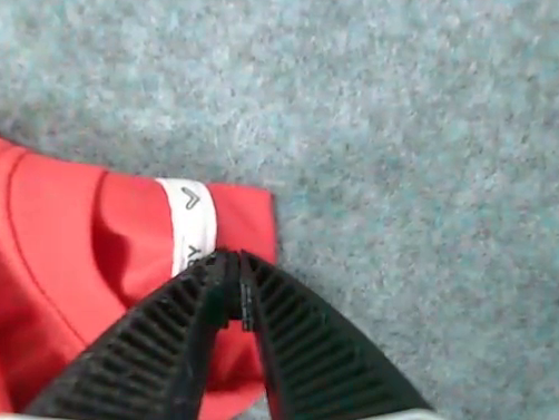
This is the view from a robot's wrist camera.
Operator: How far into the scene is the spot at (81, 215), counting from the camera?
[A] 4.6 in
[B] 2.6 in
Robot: [A] 4.6 in
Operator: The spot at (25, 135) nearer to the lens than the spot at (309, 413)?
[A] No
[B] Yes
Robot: [A] No
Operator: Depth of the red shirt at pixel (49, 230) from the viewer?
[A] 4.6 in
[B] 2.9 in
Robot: [A] 4.6 in
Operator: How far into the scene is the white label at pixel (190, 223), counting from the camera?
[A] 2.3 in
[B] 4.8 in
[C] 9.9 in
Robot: [B] 4.8 in
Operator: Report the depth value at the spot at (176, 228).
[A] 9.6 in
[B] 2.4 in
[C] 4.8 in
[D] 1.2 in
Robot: [C] 4.8 in
